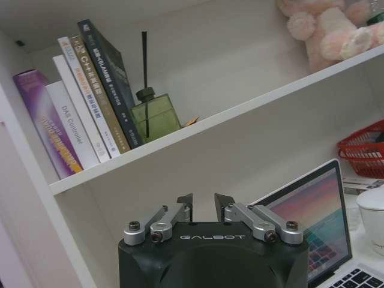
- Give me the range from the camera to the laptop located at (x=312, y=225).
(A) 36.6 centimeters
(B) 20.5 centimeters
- (A)
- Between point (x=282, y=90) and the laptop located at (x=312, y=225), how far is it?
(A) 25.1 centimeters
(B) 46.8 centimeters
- (A)
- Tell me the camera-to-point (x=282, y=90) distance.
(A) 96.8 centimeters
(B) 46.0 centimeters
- (B)
